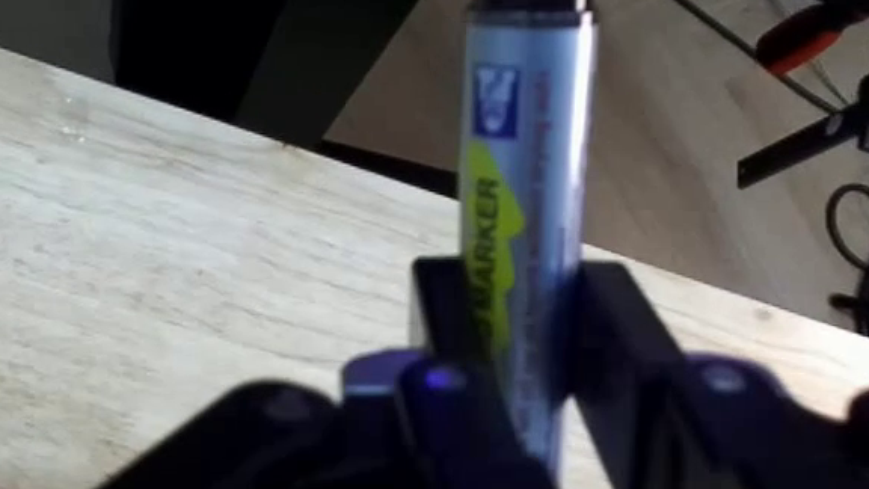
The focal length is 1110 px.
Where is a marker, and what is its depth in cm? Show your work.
Position in the image: (533, 20)
Opposite edges: (462, 215), (581, 223)
Span in the image = √((581 - 462)² + (223 - 215)²) = 119 px
Real span ≈ 1.7 cm
Distance = focal length × real span / span in the image = 1110 × 1.7 / 119 = 15.9 cm
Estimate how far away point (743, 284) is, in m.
1.28
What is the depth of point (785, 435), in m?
0.12
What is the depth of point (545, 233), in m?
0.16
